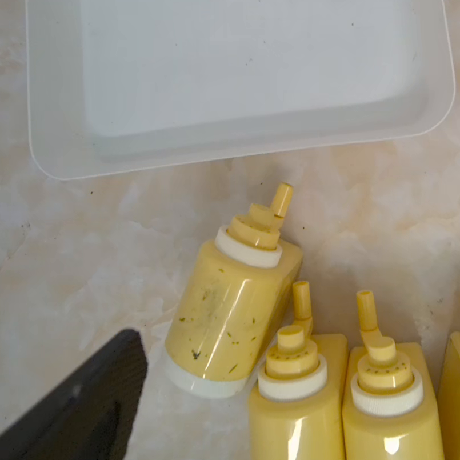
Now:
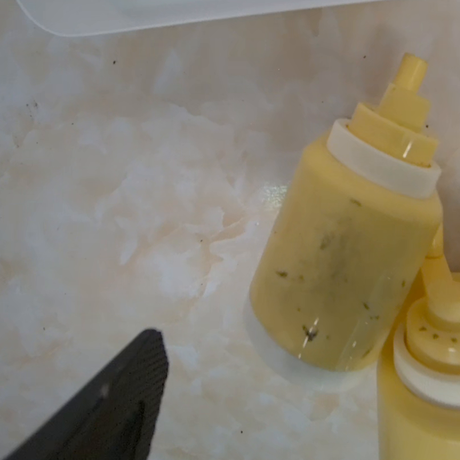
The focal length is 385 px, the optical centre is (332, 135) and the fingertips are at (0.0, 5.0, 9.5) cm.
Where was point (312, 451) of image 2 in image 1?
out of view
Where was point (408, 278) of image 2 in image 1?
[258, 318]
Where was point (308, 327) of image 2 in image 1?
[195, 350]
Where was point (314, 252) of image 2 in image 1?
[199, 302]
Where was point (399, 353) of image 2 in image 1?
[260, 376]
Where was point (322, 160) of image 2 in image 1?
[207, 248]
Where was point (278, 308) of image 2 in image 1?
[179, 341]
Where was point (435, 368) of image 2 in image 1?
[278, 378]
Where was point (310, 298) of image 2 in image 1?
[196, 331]
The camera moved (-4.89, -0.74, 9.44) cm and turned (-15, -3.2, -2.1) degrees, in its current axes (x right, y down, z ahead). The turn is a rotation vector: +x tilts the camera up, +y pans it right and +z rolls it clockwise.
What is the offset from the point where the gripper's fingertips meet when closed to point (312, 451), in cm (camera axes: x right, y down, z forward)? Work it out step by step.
Same point in image 1: out of view, so can't triangulate
Depth: about 21.3 cm
Right of the camera: about -1.1 cm
Down from the camera: about 16.4 cm
From the fingertips = (right, down, depth) - fingertips = (-1.1, 16.4, 21.3) - (0.0, 5.0, 9.5) = (-1.1, 11.4, 11.8) cm
Would the fingertips close on that exact spot? no
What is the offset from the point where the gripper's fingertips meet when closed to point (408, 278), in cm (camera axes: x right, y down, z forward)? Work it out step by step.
Same point in image 1: (258, 318)
Lens distortion: small
Without the rotation = (258, 318) rotated by (15, 3.2, 2.1) degrees = (281, 203)
Disparity in x = 281 - 408 = -127 px
Pixels from centre = 281 - 332 = -51 px
Depth = (focal length * move right - pixels from centre * move ahead) / disparity = (385 * (-4.89) - (-51) * 9.44) / (-127) = (-1882.65 - (-481.44)) / (-127) = -1401.21 / (-127) = 11.0 cm
Right of the camera: about 2.2 cm
Down from the camera: about 3.8 cm
From the fingertips = (right, down, depth) - fingertips = (2.2, 3.8, 11.0) - (0.0, 5.0, 9.5) = (2.2, -1.2, 1.5) cm
Would the fingertips close on that exact spot? no
